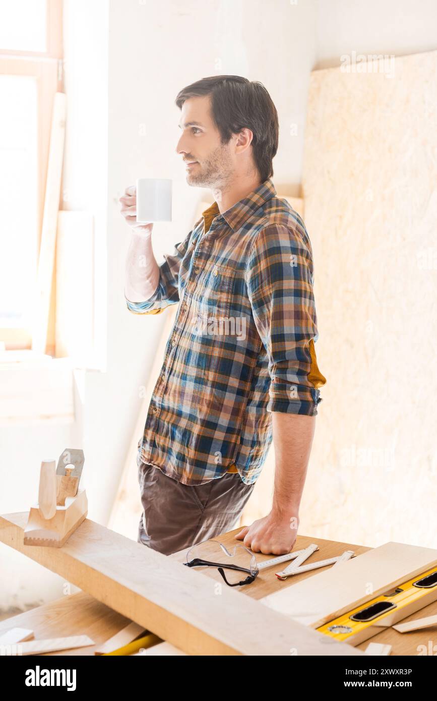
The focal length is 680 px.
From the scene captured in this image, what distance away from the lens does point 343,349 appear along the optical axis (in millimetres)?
2736

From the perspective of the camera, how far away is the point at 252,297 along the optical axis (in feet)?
4.80

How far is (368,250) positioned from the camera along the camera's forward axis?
2.62 metres

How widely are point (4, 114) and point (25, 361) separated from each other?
38.1 inches

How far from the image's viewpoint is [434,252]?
2377mm

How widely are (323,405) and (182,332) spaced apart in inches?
52.2

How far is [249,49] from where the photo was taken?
267 cm

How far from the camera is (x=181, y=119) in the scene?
1.69 m

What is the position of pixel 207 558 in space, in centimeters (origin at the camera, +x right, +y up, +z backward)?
(-2, -40, -130)

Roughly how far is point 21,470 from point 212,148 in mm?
1488

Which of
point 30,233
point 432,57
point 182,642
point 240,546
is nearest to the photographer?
point 182,642

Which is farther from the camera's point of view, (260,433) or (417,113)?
(417,113)

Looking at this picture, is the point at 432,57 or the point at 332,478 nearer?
the point at 432,57

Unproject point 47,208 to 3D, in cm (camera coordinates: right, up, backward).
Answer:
(-67, 55, -265)

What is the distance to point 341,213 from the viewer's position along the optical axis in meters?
2.72

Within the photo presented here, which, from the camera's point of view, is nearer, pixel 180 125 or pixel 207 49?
pixel 180 125

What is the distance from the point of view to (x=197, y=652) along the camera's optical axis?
2.95 ft

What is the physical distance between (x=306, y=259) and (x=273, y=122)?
1.49 ft

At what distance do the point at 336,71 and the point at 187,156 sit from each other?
132 centimetres

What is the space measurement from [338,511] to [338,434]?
32 cm

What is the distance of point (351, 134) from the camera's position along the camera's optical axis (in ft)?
8.70

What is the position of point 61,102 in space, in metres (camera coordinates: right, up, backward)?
(-0.60, 0.96, -2.62)

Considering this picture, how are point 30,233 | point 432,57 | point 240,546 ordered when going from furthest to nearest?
point 30,233 → point 432,57 → point 240,546
